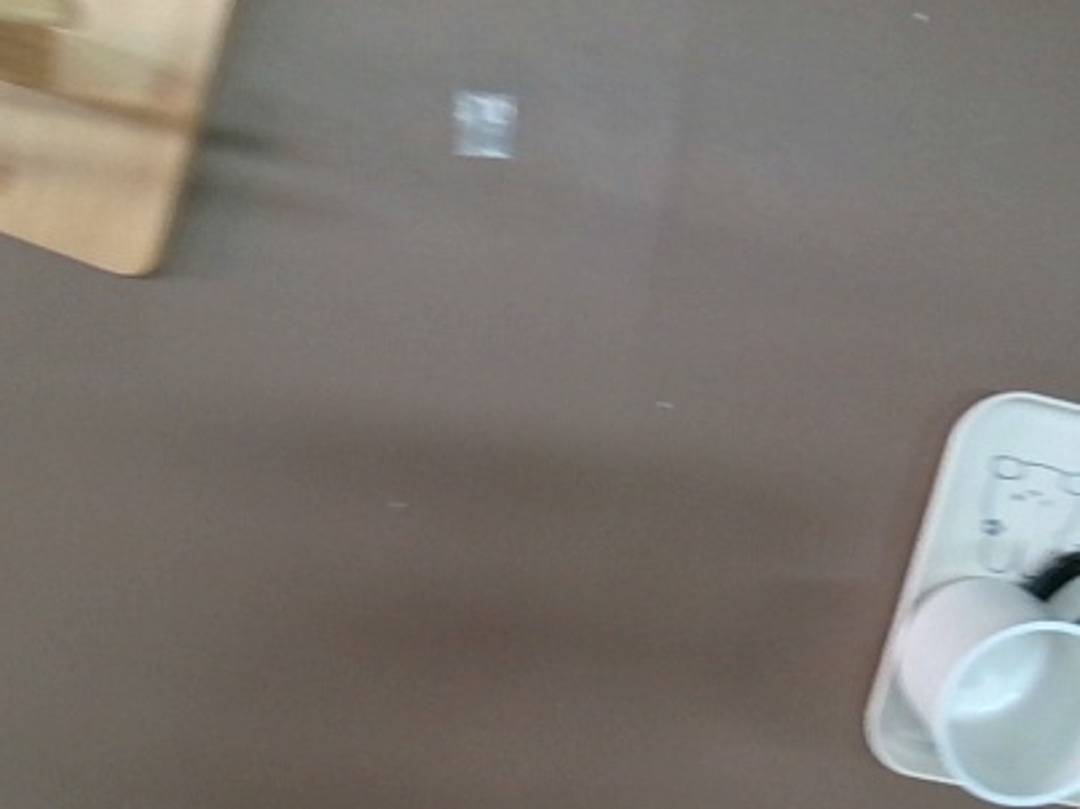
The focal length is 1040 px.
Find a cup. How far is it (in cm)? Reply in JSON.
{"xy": [1022, 692], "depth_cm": 57.8}
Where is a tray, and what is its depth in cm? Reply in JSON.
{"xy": [1038, 478], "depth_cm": 54.9}
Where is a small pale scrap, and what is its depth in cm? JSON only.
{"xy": [486, 116], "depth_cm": 49.4}
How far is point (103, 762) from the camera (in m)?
0.56
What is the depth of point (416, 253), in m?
0.51
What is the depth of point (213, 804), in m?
0.57
